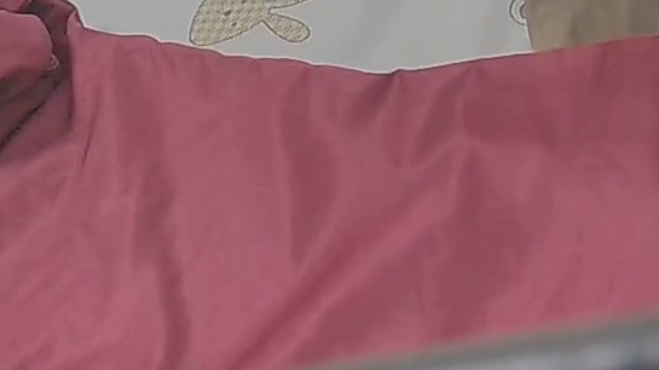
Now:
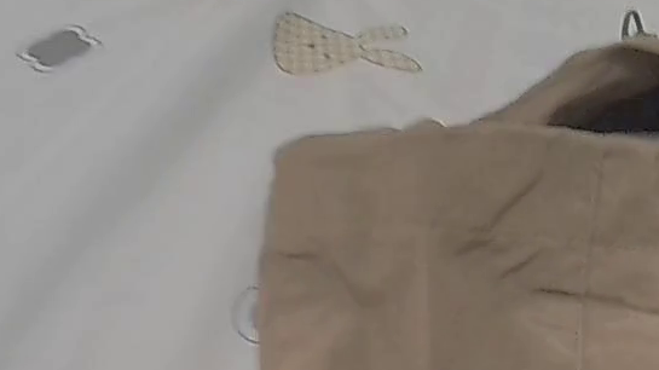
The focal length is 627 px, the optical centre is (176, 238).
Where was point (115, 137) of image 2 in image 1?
out of view
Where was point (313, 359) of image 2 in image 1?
[562, 21]
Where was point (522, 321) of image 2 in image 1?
out of view
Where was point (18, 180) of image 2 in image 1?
out of view
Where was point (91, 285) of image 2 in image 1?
out of view
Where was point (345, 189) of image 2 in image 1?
out of view
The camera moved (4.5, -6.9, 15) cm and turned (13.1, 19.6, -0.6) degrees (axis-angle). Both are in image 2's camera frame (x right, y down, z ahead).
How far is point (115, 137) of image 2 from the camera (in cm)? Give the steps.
In image 1: out of view, so can't triangulate
Depth by eye: about 28.4 cm
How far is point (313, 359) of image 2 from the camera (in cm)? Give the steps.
In image 1: (562, 21)
Lens distortion: too large to triangulate
Depth by eye: about 17.6 cm
